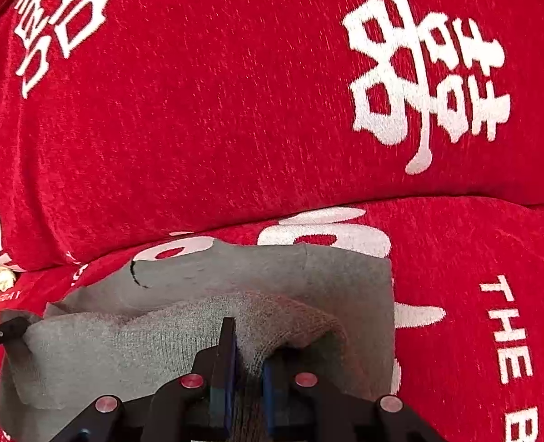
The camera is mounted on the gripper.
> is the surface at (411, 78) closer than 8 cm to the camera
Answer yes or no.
no
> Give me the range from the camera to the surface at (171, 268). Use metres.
About 0.322 m from the camera.
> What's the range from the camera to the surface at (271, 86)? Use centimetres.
Depth: 22.6 cm.
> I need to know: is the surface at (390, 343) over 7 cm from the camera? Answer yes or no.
yes
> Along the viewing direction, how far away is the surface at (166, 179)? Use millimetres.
Approximately 286 mm.
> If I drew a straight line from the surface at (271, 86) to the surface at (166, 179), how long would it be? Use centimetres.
The distance is about 14.8 cm.
